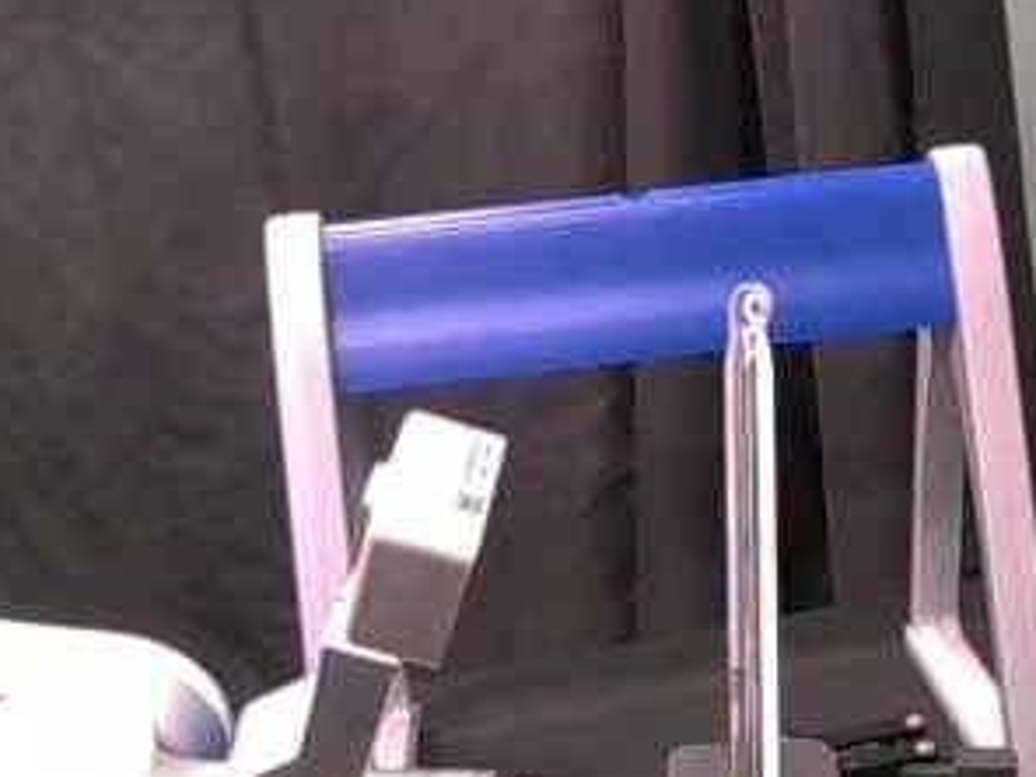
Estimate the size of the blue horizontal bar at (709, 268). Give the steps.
True size ≈ 25.5 cm
Endpoints: (329, 311), (941, 242)
Size in pixels = √((941 - 329)² + (311 - 242)²) = 616 px
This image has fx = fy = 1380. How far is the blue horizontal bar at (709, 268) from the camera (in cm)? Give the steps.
Depth = focal length · true size / size in pixels = 1380 · 25.5 / 616 = 57.1 cm
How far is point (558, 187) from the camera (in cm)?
118.0
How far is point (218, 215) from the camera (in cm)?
127.1
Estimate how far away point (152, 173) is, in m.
1.273
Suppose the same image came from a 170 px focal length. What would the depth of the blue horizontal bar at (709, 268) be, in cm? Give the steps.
Depth = focal length · true size / size in pixels = 170 · 25.5 / 616 = 7.0 cm
